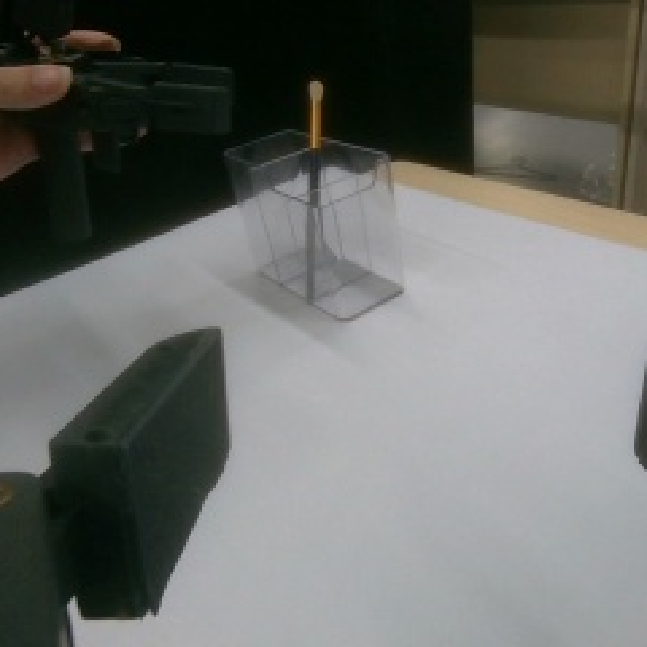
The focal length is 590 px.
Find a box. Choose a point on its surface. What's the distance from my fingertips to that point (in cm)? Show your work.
Where the fingertips would meet: at (425, 357), depth ≈ 11.2 cm
Box: at (330, 230), depth ≈ 36.8 cm
Forward = object depth - fingertip depth = 36.8 - 11.2 = 25.6 cm
Right of the fingertips ≈ -3.9 cm
Down from the fingertips ≈ -6.5 cm
Distance = √(forward² + right² + down²) = √(25.6² + (-3.9)² + (-6.5)²) = 26.7 cm
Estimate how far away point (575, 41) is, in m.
1.712
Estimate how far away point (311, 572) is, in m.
0.250
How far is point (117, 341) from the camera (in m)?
0.420
